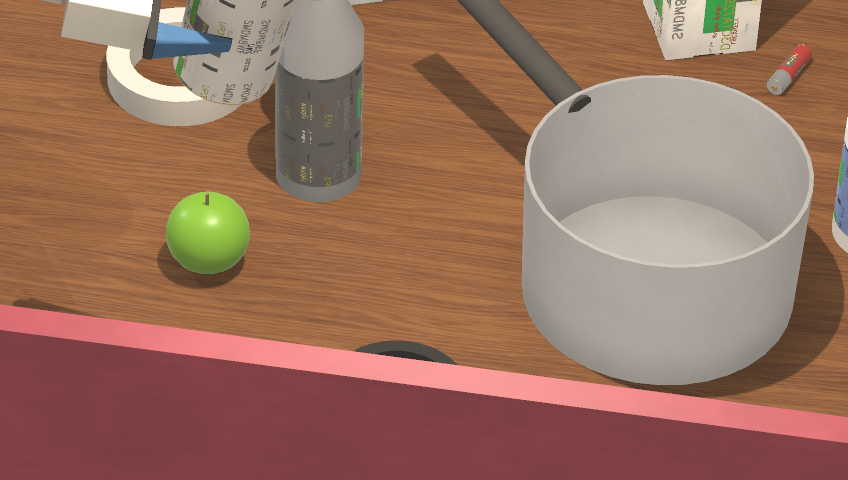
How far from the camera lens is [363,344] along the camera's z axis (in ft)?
8.14

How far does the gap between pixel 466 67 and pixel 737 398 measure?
1.295 feet

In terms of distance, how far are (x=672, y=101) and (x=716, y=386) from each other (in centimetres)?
21.6

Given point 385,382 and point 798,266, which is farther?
point 798,266

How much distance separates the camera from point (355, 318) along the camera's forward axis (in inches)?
98.43

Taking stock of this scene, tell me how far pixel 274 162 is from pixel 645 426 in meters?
0.72

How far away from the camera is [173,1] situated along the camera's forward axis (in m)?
2.75

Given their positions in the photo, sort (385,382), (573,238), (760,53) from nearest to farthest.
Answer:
(385,382) → (573,238) → (760,53)

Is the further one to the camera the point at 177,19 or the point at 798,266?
the point at 177,19

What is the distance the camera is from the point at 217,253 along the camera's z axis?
249.6 cm

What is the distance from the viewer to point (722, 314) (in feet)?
7.94

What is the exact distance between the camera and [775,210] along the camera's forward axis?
99.95 inches

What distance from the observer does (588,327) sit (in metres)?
2.44

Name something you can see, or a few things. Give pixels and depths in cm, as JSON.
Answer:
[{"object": "pot", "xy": [656, 205], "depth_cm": 259.0}]

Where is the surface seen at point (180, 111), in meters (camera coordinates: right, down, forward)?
(-0.181, -0.095, 2.636)

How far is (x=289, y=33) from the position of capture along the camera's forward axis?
2500 millimetres

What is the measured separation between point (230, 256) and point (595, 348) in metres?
0.27

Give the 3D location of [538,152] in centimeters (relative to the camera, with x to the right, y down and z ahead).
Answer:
(8.0, -6.1, 249.3)
